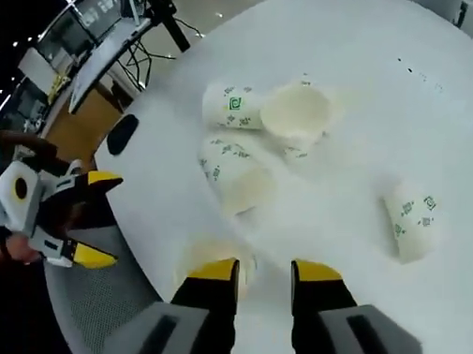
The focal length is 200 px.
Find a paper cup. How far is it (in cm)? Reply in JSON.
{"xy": [242, 184], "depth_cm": 20.6}
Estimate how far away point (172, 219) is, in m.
0.27
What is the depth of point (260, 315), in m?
0.19
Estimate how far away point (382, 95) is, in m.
0.27
